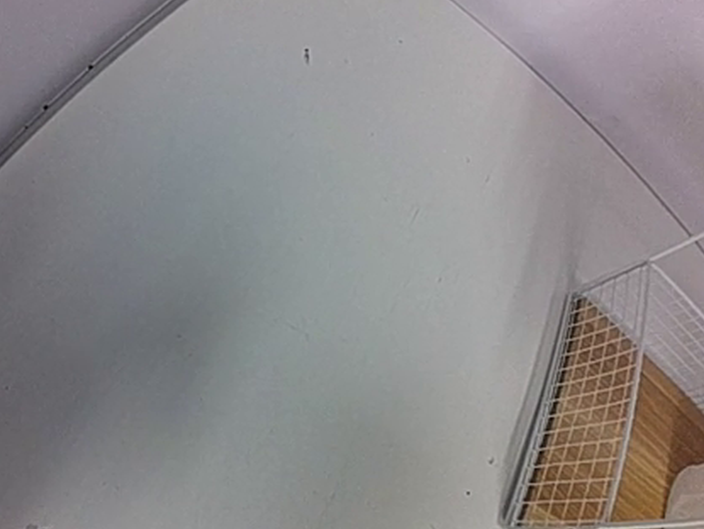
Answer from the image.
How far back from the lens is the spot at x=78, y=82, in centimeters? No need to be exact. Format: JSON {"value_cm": 31}
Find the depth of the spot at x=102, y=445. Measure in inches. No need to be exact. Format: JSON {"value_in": 10}
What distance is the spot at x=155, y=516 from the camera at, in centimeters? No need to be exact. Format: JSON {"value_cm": 25}
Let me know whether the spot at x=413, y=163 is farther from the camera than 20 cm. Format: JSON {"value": true}
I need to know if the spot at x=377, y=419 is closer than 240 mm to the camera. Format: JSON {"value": false}
